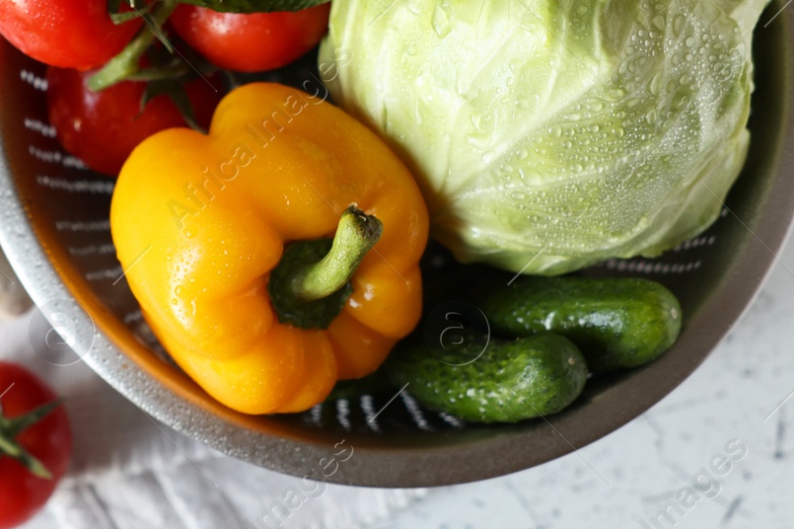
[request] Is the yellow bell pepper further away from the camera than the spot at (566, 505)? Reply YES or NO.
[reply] NO
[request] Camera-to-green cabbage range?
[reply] 405 mm
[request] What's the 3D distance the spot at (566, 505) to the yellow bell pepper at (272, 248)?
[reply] 203 mm
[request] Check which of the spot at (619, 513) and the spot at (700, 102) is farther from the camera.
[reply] the spot at (619, 513)
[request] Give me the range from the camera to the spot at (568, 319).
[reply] 439 mm
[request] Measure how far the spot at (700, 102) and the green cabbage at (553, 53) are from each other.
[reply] 52 mm
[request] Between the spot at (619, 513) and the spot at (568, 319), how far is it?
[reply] 145 mm
